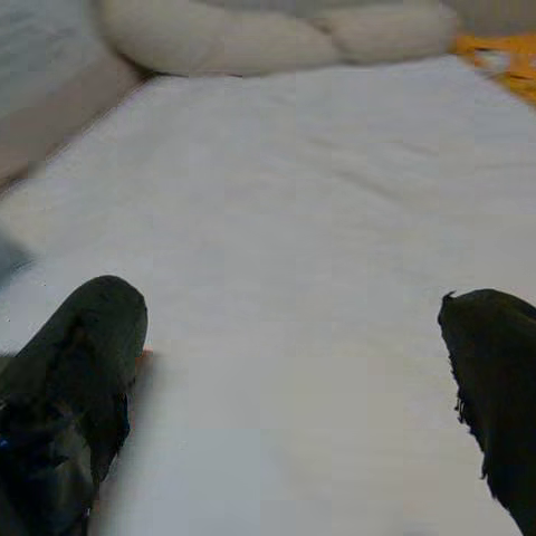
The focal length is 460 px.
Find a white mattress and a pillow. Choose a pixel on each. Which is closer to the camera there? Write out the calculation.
White mattress: at (294, 218), depth ≈ 46.7 cm
Pillow: at (410, 28), depth ≈ 94.1 cm
Comparison: 46.7 < 94.1
Closer: white mattress
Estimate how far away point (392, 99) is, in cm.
78.3
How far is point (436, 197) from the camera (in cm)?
48.4
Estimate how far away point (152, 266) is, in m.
0.410
